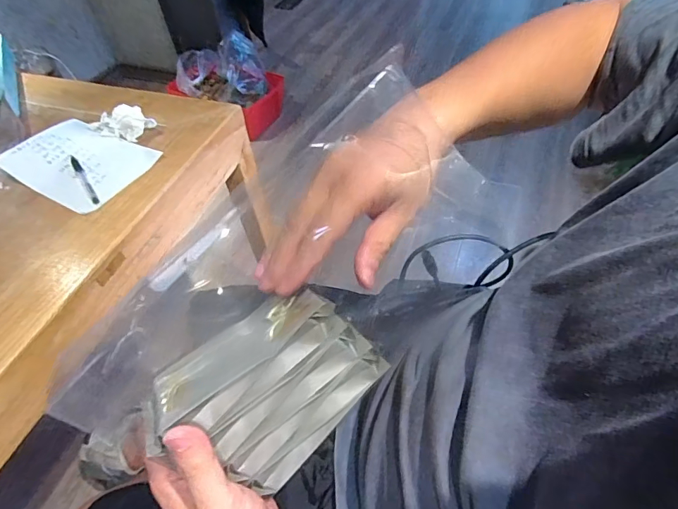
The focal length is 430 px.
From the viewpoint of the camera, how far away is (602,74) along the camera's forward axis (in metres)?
0.35

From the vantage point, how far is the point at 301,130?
2129 mm

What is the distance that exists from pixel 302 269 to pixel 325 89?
90.66 inches

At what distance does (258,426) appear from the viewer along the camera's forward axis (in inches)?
11.51

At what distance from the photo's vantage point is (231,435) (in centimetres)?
28.5

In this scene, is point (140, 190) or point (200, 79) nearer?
point (140, 190)

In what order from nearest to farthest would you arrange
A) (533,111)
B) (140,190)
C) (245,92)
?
1. (533,111)
2. (140,190)
3. (245,92)

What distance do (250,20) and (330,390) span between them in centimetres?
238.3

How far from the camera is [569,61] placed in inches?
13.94

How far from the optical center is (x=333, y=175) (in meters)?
0.28

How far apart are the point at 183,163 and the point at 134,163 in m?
0.08

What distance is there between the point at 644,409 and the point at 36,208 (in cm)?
71.3

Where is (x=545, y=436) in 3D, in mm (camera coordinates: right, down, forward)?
(121, 107, 253)

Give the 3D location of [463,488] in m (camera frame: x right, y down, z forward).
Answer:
(0.074, 0.139, 0.256)

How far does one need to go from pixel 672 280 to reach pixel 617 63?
0.22 metres

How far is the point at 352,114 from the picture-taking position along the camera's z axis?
2340 millimetres

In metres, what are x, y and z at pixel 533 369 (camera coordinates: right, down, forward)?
(0.127, 0.075, 0.281)

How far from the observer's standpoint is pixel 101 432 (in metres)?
0.96

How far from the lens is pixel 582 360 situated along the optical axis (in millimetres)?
241

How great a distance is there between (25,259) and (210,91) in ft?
5.43

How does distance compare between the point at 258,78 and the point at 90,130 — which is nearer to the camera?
the point at 90,130

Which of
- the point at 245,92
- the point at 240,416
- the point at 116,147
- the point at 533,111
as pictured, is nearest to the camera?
the point at 240,416

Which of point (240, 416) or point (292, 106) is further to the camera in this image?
point (292, 106)
